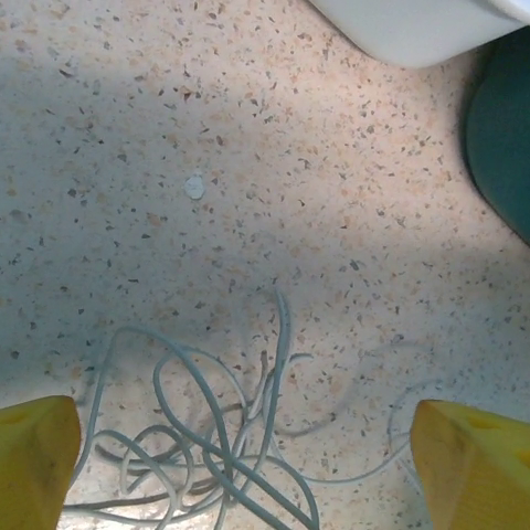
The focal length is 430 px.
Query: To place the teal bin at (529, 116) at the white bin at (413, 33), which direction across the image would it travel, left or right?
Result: left
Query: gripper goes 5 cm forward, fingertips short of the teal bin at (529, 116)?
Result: Yes.
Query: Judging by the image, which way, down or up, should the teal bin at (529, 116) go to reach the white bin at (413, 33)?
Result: up
